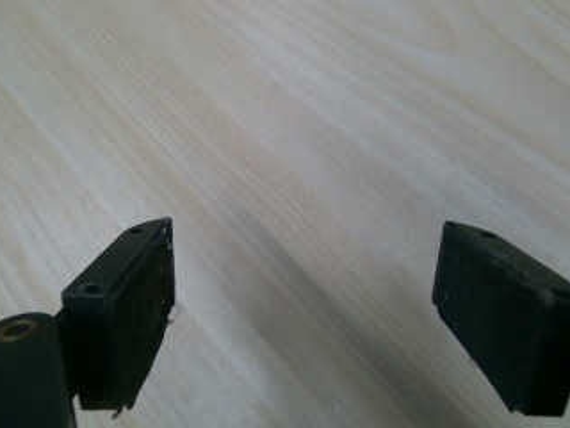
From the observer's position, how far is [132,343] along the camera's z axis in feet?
0.231

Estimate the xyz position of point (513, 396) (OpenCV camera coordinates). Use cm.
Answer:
(4.1, 3.3, 7.1)

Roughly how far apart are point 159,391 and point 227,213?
0.209ft

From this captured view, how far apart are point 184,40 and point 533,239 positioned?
145 mm

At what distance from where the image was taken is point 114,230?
14.1 centimetres

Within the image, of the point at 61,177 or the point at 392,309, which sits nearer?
the point at 392,309

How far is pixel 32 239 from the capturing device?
0.471ft

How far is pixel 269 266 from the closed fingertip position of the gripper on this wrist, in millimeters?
24

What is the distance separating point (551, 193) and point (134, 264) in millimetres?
127

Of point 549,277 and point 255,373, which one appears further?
point 255,373

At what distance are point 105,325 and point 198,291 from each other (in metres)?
0.070

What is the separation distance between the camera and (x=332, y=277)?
129 mm

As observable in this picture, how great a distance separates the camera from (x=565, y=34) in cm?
13.7

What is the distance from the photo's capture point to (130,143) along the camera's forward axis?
0.148 meters

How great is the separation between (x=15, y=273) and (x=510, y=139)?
184mm

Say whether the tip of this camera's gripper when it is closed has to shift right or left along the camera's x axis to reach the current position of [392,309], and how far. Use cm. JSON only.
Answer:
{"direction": "right", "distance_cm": 3.1}

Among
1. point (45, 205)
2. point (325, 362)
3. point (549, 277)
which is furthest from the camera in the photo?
point (45, 205)

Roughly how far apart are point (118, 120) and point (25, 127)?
4.2 cm

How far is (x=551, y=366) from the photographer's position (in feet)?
0.219

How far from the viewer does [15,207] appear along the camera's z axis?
147mm

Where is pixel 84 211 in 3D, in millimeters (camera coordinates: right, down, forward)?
(-76, -1, 144)

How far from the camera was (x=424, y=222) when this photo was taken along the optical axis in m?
0.129

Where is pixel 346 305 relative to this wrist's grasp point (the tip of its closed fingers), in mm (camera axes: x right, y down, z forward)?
(16, 23, 14)

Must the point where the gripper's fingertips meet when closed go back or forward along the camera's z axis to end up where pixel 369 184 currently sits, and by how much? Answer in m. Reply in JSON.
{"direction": "forward", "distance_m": 0.021}

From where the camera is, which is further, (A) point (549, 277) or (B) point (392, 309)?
(B) point (392, 309)

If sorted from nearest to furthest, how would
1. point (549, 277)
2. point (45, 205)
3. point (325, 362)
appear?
point (549, 277), point (325, 362), point (45, 205)

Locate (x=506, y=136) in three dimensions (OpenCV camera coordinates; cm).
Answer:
(7.4, -2.6, 13.2)
